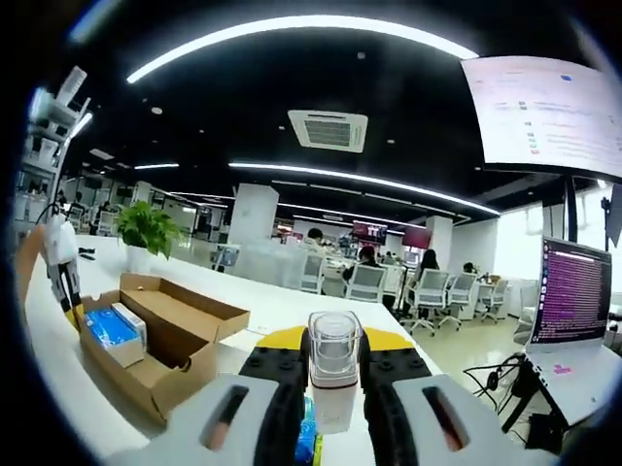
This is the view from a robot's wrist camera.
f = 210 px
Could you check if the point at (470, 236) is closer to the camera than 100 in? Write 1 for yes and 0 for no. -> 0
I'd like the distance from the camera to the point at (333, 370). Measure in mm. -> Maybe 99 mm.
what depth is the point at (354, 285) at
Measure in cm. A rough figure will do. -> Close to 261 cm.
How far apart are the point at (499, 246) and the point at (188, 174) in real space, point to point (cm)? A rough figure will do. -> It's about 777 cm.
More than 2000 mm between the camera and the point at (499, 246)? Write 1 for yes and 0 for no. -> 1
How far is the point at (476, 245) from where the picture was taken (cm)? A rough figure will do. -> The point at (476, 245) sits about 409 cm away.
